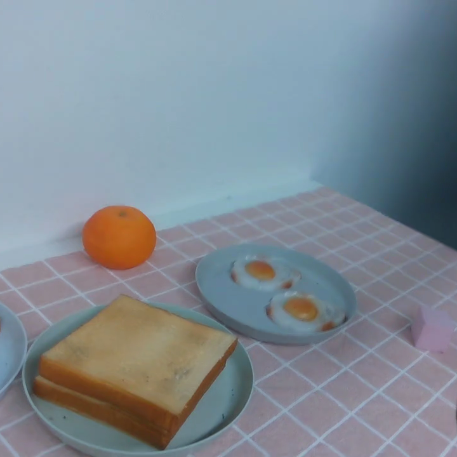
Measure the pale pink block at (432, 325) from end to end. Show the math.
Real size ≈ 4.5 cm
Endpoints: (425, 349), (438, 310)
Apparent size = √((438 - 425)² + (349 - 310)²) = 41 px
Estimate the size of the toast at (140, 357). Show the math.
Real size ≈ 11.6 cm
Endpoints: (78, 328), (207, 388)
Apparent size = √((207 - 78)² + (388 - 328)²) = 142 px
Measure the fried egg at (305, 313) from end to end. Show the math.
Real size ≈ 7.9 cm
Endpoints: (270, 301), (338, 325)
Apparent size = √((338 - 270)² + (325 - 301)²) = 72 px
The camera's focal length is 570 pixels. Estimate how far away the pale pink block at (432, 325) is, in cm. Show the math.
Distance = focal length × real size / apparent size = 570 × 4.5 / 41 = 62.6 cm
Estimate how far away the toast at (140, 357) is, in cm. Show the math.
Distance = focal length × real size / apparent size = 570 × 11.6 / 142 = 46.6 cm
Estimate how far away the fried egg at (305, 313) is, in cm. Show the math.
Distance = focal length × real size / apparent size = 570 × 7.9 / 72 = 62.5 cm
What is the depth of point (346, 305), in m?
0.649
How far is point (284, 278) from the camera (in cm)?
67.9
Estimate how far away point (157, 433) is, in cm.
41.8
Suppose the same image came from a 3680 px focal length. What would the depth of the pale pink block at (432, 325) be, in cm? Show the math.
Distance = focal length × real size / apparent size = 3680 × 4.5 / 41 = 403.9 cm
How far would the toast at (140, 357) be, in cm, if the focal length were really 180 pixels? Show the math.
Distance = focal length × real size / apparent size = 180 × 11.6 / 142 = 14.7 cm
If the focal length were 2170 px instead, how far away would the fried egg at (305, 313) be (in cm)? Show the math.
Distance = focal length × real size / apparent size = 2170 × 7.9 / 72 = 238.1 cm
